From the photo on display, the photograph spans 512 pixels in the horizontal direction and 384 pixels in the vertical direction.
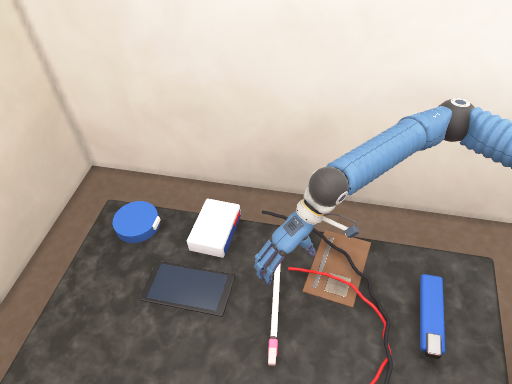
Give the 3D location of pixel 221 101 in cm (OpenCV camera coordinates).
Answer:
(-15.7, -41.3, 206.3)

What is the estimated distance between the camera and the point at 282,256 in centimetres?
101.2

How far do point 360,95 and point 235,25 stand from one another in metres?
0.579

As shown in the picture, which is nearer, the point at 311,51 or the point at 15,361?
the point at 15,361

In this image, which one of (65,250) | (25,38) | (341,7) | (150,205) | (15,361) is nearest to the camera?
(15,361)

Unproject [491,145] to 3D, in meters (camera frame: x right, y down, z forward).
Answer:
(0.582, -0.115, 1.118)

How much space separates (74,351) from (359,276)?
77.3 cm

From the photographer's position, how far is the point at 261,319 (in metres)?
1.183

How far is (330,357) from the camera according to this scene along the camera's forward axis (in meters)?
1.106

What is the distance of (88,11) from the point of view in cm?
187.1

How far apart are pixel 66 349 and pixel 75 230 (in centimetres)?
127.9

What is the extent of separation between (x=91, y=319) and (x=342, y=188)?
0.759m

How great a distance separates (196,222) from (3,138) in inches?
45.00

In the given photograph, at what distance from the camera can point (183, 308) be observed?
47.63 inches

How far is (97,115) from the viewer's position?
2.324 metres

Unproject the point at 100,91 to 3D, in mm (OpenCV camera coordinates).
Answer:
(-754, -488, 2193)

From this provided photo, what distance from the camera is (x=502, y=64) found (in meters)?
1.629

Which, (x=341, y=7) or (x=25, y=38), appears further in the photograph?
(x=25, y=38)

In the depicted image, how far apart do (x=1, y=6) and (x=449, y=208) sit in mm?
2197

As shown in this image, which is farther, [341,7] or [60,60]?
[60,60]

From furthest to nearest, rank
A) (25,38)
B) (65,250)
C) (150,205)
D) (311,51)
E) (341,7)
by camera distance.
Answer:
(65,250) > (25,38) > (311,51) > (341,7) > (150,205)

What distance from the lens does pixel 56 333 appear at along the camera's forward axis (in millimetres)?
1190

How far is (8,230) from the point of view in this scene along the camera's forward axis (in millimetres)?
2057
